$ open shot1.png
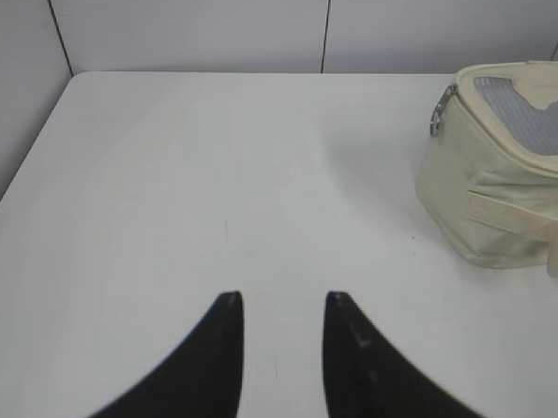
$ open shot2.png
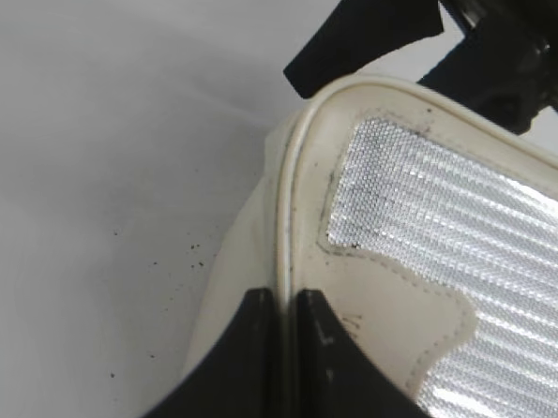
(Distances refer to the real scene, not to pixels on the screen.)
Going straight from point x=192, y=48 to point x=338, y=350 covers 25.9 centimeters.
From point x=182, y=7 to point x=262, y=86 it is 7.6 centimeters.
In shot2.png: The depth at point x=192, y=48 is 30.0 centimeters.
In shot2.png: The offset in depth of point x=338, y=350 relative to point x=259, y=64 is -22.0 centimeters.
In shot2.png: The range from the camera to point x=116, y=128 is 27.4 centimeters.
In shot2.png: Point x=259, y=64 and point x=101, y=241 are 15.3 centimeters apart.
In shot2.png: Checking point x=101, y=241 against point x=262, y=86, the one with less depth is point x=101, y=241.
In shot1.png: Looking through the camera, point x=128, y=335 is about 39.5 centimeters away.
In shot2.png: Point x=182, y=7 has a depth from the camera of 30.7 centimeters.
